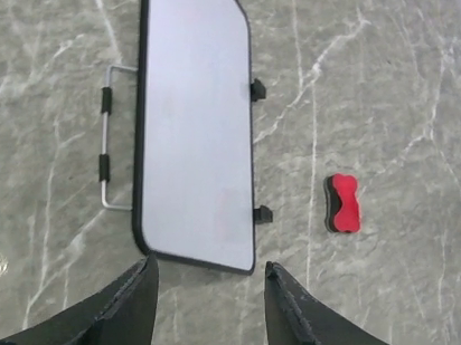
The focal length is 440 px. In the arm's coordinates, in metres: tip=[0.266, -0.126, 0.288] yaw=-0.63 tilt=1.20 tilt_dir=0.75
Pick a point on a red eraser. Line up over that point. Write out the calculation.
Red eraser: pixel (339, 187)
Spot straight below the gripper: (83, 311)
Error right in the image ≈ 0.282 m
Error up in the image ≈ 0.157 m
Image right, in the arm's axes = (cos(yaw), sin(yaw)) = (cos(-0.63), sin(-0.63)) = (0.808, -0.589)
Image up, in the arm's axes = (-sin(yaw), cos(yaw)) = (0.589, 0.808)
Move = error right · image right + error up · image up = 0.282 · (0.808, -0.589) + 0.157 · (0.589, 0.808) = (0.320, -0.039) m
Target = tip + move = (0.266, -0.126) + (0.320, -0.039) = (0.586, -0.165) m
Distance to move = √(0.320² + (-0.039)²) = 0.322 m
Already lined up (within 0.02 m)? 0.322 ≥ 0.02, so no
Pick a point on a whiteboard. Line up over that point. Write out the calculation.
Whiteboard: pixel (193, 200)
Spot straight below the gripper: (83, 311)
Error right in the image ≈ 0.056 m
Error up in the image ≈ 0.079 m
Image right, in the arm's axes = (cos(yaw), sin(yaw)) = (cos(-0.63), sin(-0.63)) = (0.808, -0.589)
Image up, in the arm's axes = (-sin(yaw), cos(yaw)) = (0.589, 0.808)
Move = error right · image right + error up · image up = 0.056 · (0.808, -0.589) + 0.079 · (0.589, 0.808) = (0.092, 0.031) m
Target = tip + move = (0.266, -0.126) + (0.092, 0.031) = (0.358, -0.095) m
Distance to move = √(0.092² + 0.031²) = 0.097 m
Already lined up (within 0.02 m)? 0.097 ≥ 0.02, so no
